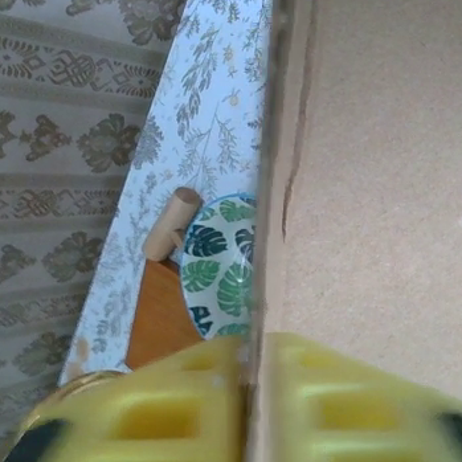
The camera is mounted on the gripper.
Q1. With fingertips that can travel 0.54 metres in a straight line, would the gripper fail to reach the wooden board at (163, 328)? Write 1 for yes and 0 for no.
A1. 0

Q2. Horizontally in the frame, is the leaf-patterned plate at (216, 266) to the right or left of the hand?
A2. left

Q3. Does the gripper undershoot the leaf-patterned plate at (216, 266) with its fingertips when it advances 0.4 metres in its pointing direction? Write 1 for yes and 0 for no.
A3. 0

